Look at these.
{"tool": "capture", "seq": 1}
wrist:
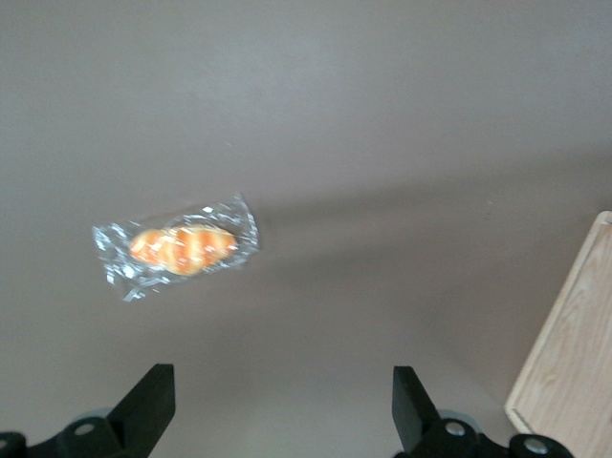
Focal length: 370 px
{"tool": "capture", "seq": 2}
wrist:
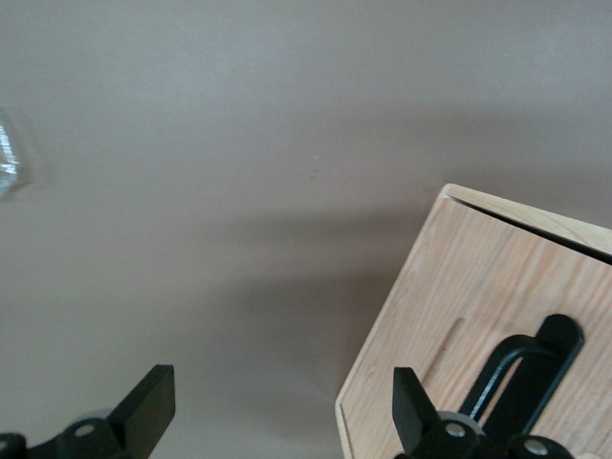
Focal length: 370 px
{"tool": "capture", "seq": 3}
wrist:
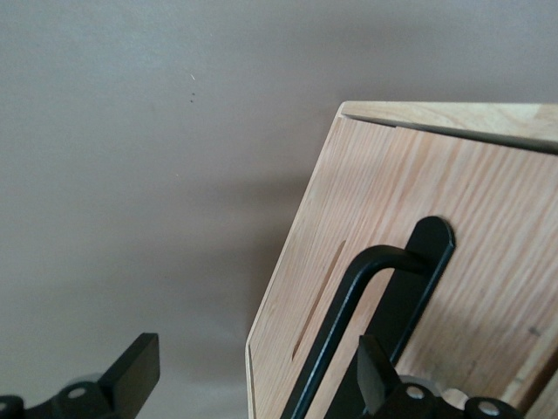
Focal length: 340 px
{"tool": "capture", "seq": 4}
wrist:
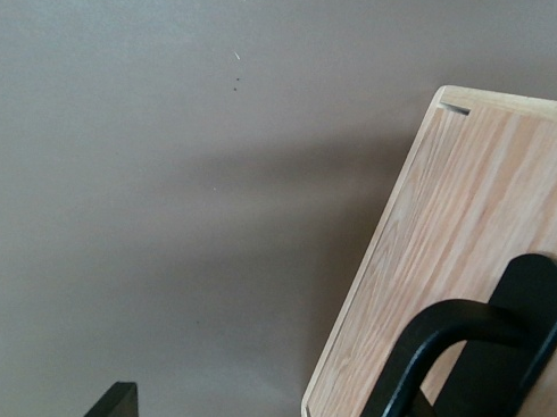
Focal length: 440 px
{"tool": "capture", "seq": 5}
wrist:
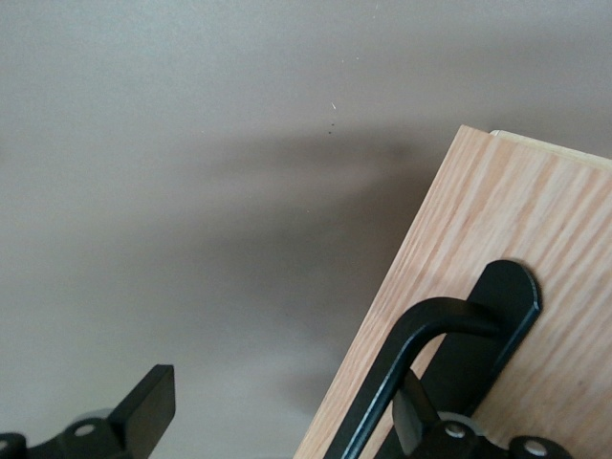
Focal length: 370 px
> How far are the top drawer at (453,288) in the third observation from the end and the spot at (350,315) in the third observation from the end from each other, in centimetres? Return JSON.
{"estimate_cm": 4}
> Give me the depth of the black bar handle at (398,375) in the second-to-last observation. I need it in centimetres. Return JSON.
{"estimate_cm": 13}
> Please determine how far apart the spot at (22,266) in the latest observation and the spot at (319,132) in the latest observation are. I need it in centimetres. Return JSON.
{"estimate_cm": 31}
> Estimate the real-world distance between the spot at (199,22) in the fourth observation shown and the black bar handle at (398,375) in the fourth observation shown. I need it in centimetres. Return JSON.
{"estimate_cm": 28}
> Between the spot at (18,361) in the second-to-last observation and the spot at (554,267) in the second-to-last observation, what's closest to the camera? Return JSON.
{"estimate": "spot at (554,267) in the second-to-last observation"}
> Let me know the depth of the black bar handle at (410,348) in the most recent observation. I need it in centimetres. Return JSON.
{"estimate_cm": 13}
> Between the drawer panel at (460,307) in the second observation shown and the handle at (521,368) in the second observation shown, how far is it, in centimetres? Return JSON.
{"estimate_cm": 10}
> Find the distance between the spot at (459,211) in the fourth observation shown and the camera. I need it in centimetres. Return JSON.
{"estimate_cm": 18}
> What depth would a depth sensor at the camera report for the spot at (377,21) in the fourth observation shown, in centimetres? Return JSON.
{"estimate_cm": 33}
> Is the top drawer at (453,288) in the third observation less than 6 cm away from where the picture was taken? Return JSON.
{"estimate": false}
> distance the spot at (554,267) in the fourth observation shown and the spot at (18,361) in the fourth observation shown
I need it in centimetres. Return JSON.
{"estimate_cm": 43}
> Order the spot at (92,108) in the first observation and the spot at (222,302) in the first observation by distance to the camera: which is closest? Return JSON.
{"estimate": "spot at (92,108) in the first observation"}
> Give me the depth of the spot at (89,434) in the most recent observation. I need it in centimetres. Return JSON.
{"estimate_cm": 10}
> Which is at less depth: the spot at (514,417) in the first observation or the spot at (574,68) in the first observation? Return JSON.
{"estimate": "spot at (574,68) in the first observation"}
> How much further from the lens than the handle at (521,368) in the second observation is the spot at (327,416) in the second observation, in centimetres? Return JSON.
{"estimate_cm": 30}
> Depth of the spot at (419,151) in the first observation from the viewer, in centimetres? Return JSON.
{"estimate_cm": 47}
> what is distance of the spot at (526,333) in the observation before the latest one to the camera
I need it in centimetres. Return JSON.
{"estimate_cm": 13}
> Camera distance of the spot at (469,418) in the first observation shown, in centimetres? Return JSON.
{"estimate_cm": 59}
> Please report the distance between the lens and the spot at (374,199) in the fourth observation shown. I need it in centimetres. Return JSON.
{"estimate_cm": 37}
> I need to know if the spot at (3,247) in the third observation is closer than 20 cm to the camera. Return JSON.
{"estimate": false}
